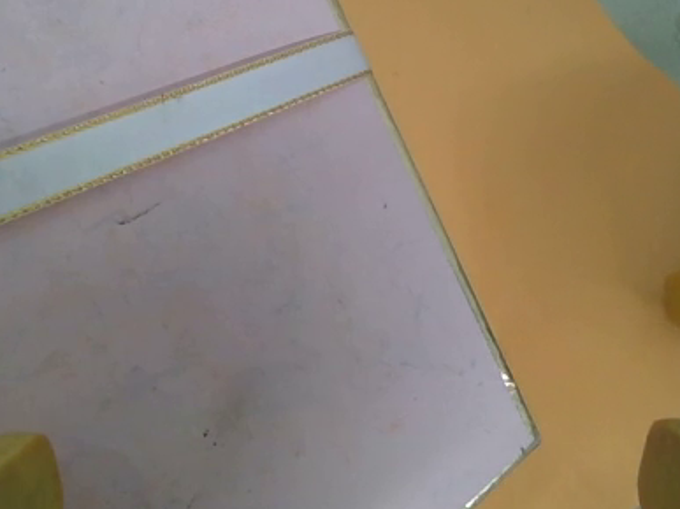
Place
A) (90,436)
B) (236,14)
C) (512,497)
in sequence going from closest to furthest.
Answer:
1. (90,436)
2. (236,14)
3. (512,497)

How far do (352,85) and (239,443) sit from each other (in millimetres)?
71

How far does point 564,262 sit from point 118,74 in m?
0.20

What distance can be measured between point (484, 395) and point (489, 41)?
0.543 feet

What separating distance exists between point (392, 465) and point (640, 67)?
258mm

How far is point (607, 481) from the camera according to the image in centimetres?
25.8

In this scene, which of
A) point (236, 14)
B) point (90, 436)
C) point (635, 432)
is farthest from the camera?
point (635, 432)

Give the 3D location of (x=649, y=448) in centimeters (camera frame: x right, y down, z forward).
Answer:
(4.2, 2.6, 9.4)

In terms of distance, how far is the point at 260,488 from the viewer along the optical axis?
115mm

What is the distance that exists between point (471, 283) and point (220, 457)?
0.14 meters

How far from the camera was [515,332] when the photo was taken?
245 mm

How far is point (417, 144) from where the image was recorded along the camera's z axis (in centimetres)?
23.4

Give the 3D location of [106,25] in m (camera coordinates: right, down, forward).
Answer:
(-0.039, -0.038, 0.112)

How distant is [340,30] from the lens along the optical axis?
13.6cm

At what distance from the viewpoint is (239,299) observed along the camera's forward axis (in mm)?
118

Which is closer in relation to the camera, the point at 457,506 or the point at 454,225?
the point at 457,506

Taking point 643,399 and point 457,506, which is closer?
point 457,506

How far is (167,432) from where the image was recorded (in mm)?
109

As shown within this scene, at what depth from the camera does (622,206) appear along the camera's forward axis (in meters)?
0.29

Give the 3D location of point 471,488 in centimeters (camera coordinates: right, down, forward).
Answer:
(2.6, 4.5, 13.6)

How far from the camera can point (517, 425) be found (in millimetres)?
145

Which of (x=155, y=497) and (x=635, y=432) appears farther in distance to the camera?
(x=635, y=432)

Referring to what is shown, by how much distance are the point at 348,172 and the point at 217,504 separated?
0.06 m
